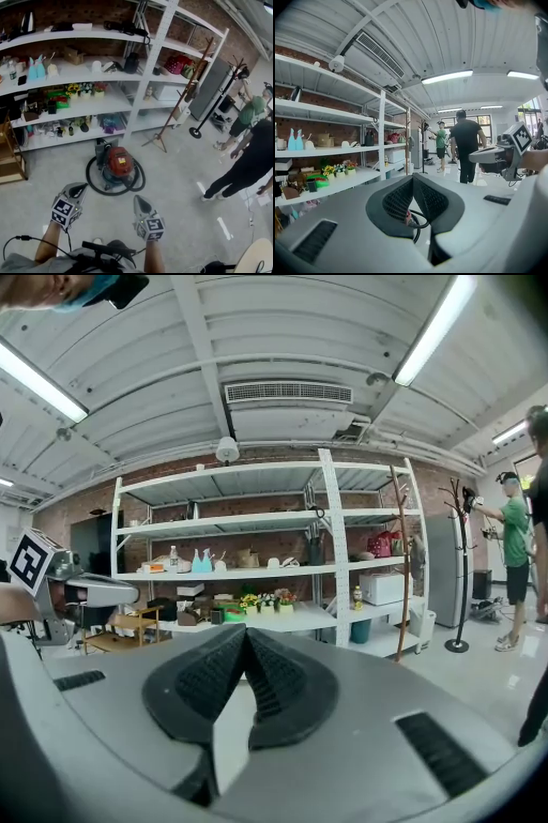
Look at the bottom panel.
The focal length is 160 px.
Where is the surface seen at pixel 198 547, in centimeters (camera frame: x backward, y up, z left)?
(-175.4, 1.8, 87.8)

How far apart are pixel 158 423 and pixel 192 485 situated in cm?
116.2

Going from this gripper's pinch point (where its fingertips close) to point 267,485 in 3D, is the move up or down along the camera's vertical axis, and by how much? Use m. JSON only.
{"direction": "up", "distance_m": 0.712}

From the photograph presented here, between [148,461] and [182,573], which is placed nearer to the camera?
[182,573]

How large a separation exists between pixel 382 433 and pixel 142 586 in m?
3.56

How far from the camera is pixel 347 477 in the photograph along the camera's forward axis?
1.54m

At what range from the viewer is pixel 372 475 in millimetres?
1459

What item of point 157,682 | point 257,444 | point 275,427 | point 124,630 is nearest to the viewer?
point 157,682

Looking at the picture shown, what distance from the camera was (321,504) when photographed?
1869 millimetres

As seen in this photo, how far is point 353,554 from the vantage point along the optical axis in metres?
1.90

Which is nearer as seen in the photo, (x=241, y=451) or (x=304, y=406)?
(x=304, y=406)

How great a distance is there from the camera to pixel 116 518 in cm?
108.6

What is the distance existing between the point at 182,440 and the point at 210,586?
208.7 cm

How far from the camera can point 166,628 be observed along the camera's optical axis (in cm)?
106.2

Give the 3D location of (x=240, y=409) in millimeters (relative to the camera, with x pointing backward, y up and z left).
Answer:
(-1295, 1405, 291)

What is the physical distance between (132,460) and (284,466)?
7.080ft

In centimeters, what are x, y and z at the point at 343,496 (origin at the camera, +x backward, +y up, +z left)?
(-190.9, 64.6, -86.2)

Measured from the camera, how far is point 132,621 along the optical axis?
910mm

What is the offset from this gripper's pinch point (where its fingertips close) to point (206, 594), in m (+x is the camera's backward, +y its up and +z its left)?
(-1.623, -0.481, 0.742)

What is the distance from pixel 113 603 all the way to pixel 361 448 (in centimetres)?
265.9

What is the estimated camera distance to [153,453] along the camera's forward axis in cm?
160.3

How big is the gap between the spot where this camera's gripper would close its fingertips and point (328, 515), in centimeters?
124.0

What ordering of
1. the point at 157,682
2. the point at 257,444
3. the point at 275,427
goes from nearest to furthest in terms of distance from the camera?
the point at 157,682, the point at 275,427, the point at 257,444

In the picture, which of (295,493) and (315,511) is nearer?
(315,511)

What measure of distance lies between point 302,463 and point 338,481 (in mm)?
633

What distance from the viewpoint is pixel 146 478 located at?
1.72 meters

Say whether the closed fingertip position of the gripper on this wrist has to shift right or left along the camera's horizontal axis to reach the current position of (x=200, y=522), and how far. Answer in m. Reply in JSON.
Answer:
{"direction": "left", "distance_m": 0.536}
